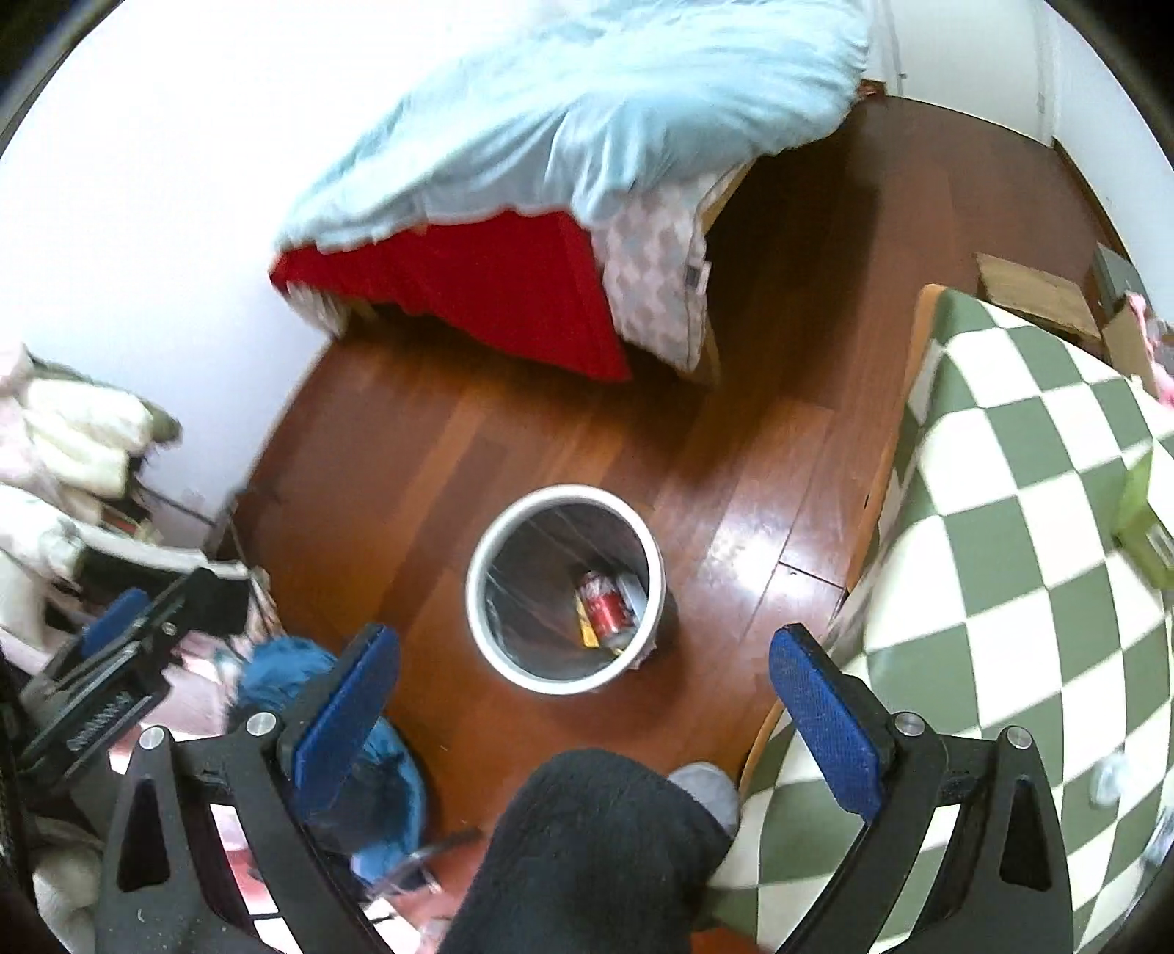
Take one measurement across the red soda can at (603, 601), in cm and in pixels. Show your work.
True span ~ 10.7 cm
Edges: (590, 572), (620, 637)
Apparent span = sqrt((620 - 590)**2 + (637 - 572)**2) = 72 px
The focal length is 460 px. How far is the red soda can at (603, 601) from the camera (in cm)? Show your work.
Distance from the camera = focal length * true span / apparent span = 460 * 10.7 / 72 = 68.4 cm
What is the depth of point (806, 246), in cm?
86.7
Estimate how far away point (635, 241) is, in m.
0.497
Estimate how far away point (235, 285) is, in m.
1.066
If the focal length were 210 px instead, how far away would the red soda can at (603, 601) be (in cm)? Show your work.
Distance from the camera = focal length * true span / apparent span = 210 * 10.7 / 72 = 31.2 cm
